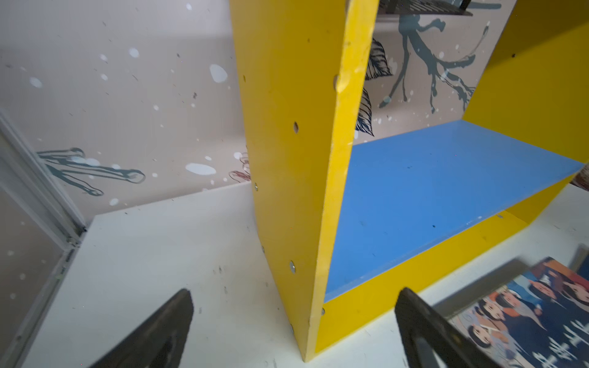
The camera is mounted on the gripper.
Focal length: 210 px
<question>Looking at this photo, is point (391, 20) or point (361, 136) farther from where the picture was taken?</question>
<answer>As for point (391, 20) and point (361, 136), the farther away is point (361, 136).</answer>
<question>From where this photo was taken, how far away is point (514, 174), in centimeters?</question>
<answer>The distance between the lens and point (514, 174) is 31.3 centimetres.</answer>
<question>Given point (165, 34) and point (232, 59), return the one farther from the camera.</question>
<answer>When point (165, 34) and point (232, 59) are compared by camera distance, the farther is point (232, 59).</answer>
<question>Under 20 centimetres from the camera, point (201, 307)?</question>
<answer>No.</answer>
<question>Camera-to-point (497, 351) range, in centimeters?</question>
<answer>Judging by eye, point (497, 351) is 23.5 centimetres from the camera.</answer>
